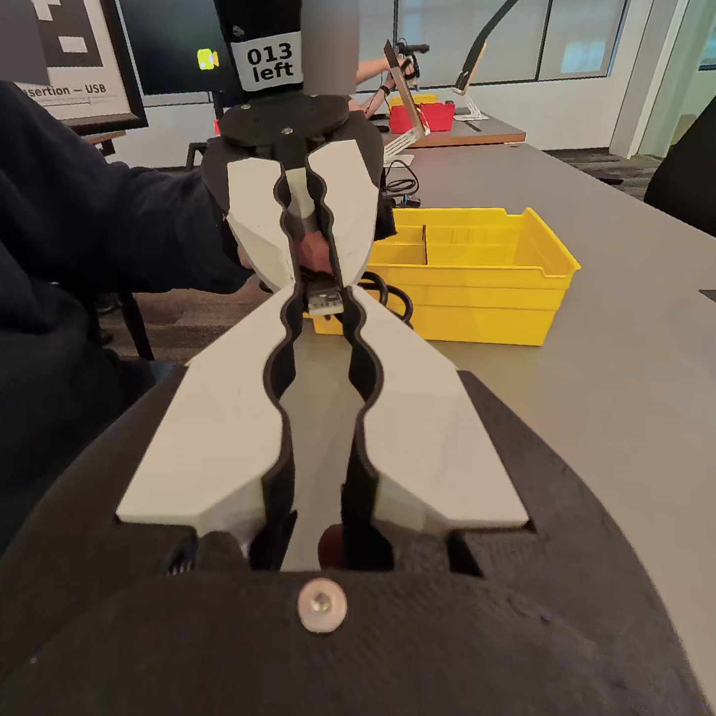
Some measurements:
Tell me the distance between the camera and point column 18, row 583.
[A] 8.2 centimeters
[B] 19.4 centimeters
[C] 12.6 centimeters
[D] 5.3 centimeters
Answer: [D]
Are the camera and point column 130, row 390 more than 70 centimeters apart?
[A] Yes
[B] No
Answer: [B]
Let me know the depth of point column 705, row 299.
[A] 213.5 centimeters
[B] 415.6 centimeters
[C] 109.7 centimeters
[D] 56.3 centimeters
Answer: [D]
which is deeper point column 138, row 371 or point column 451, row 478
[A] point column 138, row 371
[B] point column 451, row 478
Answer: [A]
Tell me the distance between the camera and point column 573, row 336.
[A] 211.3 centimeters
[B] 102.5 centimeters
[C] 49.8 centimeters
Answer: [C]
